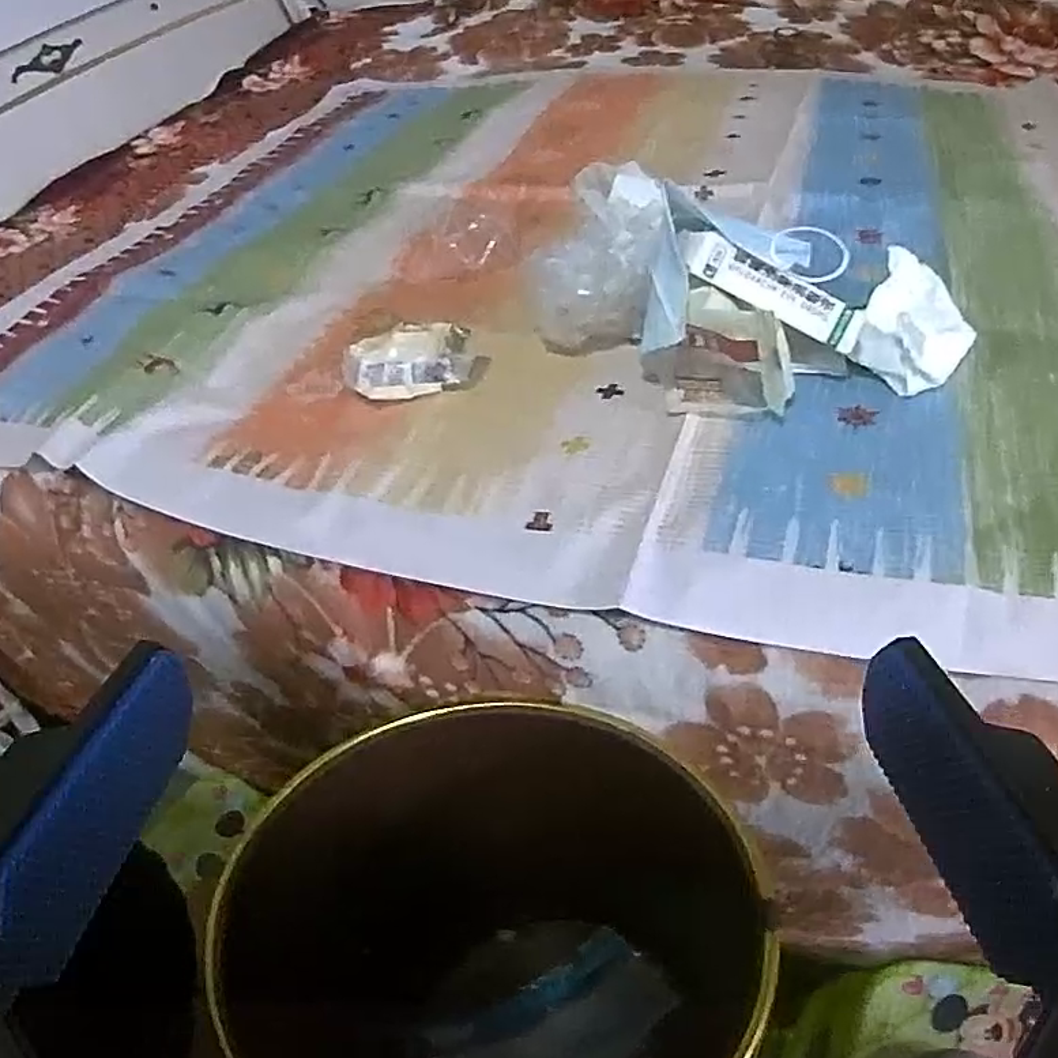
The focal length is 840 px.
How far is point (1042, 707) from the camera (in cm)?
29.4
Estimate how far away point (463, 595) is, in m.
0.395
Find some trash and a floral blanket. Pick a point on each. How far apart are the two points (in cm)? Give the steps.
Trash: at (415, 358), depth ~ 50.7 cm
Floral blanket: at (311, 689), depth ~ 47.4 cm
Gap across the image ~ 20.9 cm
Depth gap = 50.7 - 47.4 = 3.3 cm
Total distance = sqrt(gap across the image**2 + depth gap**2) = sqrt(20.9**2 + 3.3**2) = 21.2 cm
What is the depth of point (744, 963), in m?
0.297
